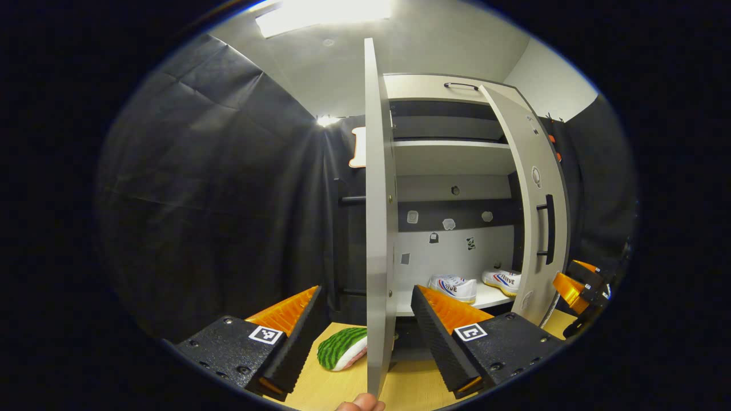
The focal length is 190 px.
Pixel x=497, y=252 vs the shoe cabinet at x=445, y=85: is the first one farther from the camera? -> Yes
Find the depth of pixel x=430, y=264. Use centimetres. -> 58.3 centimetres
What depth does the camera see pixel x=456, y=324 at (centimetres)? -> 7.5 centimetres
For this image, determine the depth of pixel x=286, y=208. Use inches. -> 26.6 inches
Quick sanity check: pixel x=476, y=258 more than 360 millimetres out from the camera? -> Yes
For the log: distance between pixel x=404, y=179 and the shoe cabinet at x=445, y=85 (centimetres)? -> 40.7 centimetres
